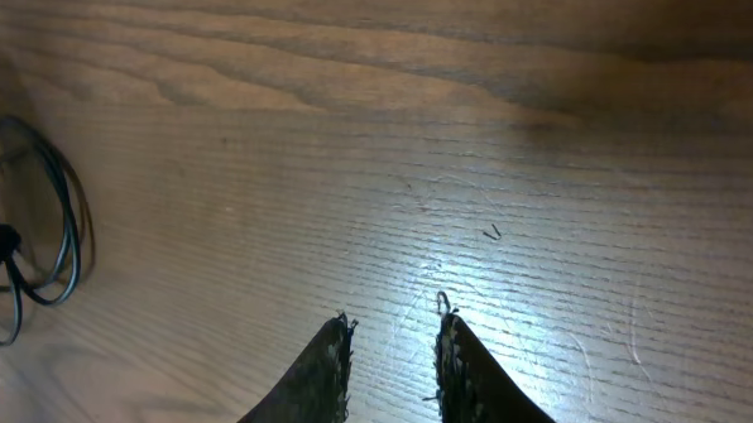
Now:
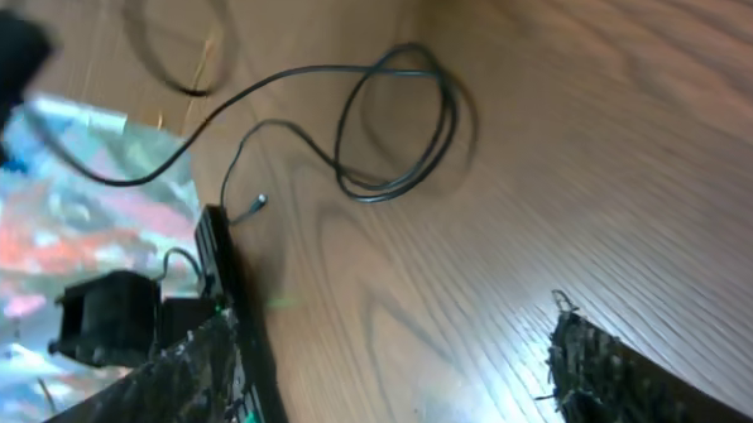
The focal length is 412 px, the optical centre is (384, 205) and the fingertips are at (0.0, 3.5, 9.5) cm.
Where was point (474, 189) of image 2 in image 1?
[134, 252]
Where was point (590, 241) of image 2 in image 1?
[229, 241]
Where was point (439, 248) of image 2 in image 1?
[151, 323]
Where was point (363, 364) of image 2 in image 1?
out of view
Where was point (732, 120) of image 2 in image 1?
[237, 98]
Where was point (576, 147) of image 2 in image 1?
[173, 172]
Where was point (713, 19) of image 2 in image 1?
[184, 29]
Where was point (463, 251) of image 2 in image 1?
[168, 313]
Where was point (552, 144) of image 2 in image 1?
[159, 180]
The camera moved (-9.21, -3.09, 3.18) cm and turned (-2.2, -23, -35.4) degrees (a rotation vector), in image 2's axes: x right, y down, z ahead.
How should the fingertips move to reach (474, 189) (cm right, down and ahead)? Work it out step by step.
In image 1: (134, 252)
Lens distortion: small
With the camera's turn undone = (134, 252) rotated by (2.2, 23, 35.4) degrees = (336, 145)
Shift in x = 336 − 474 = -138 px
Pixels from centre = 336 − 384 = -48 px
Depth = (focal length × move right − pixels from centre × move ahead) / shift = (412 × (-9.21) − (-48) × 3.18) / (-138) = (-3794.52 − (-152.64)) / (-138) = -3641.88 / (-138) = 26.4 cm
Right of the camera = (x − centre x) × depth / focal length = (474 − 384) × 26.4 / 412 = 5.8 cm
Down from the camera = (y − centre y) × depth / focal length = (189 − 205) × 26.4 / 412 = -1.0 cm
From the fingertips = (right, down, depth) − fingertips = (5.8, -1.0, 26.4) − (0.0, 3.5, 9.5) = (5.8, -4.5, 16.9) cm
Would the fingertips close on that exact spot? no
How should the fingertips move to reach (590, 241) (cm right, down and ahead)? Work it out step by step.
In image 1: (229, 241)
Lens distortion: small
With the camera's turn undone = (229, 241) rotated by (2.2, 23, 35.4) degrees = (403, 182)
Shift in x = 403 − 590 = -187 px
Pixels from centre = 403 − 384 = 19 px
Depth = (focal length × move right − pixels from centre × move ahead) / shift = (412 × (-9.21) − 19 × 3.18) / (-187) = (-3794.52 − 60.42) / (-187) = -3854.94 / (-187) = 20.6 cm
Right of the camera = (x − centre x) × depth / focal length = (590 − 384) × 20.6 / 412 = 10.3 cm
Down from the camera = (y − centre y) × depth / focal length = (241 − 205) × 20.6 / 412 = 1.8 cm
From the fingertips = (right, down, depth) − fingertips = (10.3, 1.8, 20.6) − (0.0, 3.5, 9.5) = (10.3, -1.7, 11.1) cm
Would the fingertips close on that exact spot? no
